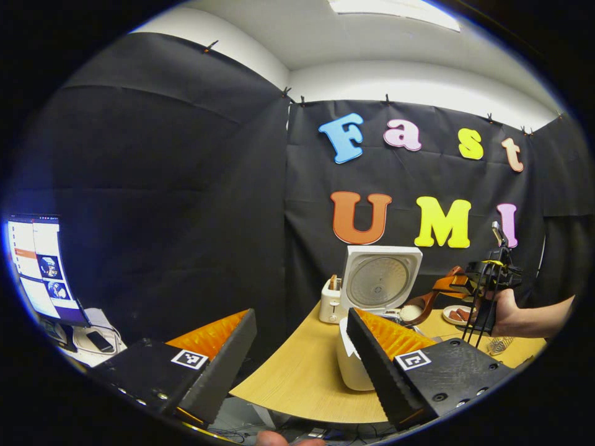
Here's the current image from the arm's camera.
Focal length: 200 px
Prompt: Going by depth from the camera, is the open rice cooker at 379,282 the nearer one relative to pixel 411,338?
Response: no

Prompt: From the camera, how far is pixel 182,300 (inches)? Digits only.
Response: 23

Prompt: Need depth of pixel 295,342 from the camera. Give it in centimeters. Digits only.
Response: 55

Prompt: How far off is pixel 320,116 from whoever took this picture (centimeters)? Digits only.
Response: 103

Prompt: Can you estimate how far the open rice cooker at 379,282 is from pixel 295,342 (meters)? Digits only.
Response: 0.36

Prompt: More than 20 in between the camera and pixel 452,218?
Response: yes

